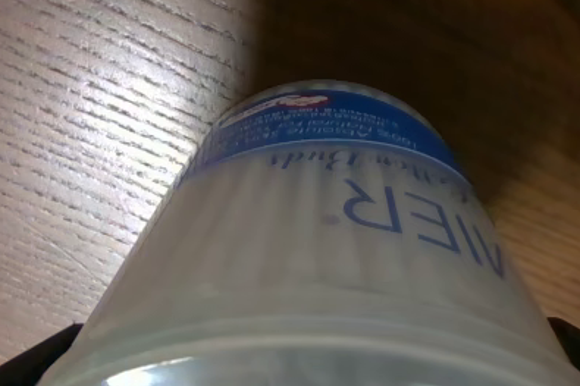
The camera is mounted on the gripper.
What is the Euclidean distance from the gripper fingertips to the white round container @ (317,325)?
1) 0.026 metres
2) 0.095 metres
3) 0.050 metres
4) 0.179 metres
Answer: 3) 0.050 metres
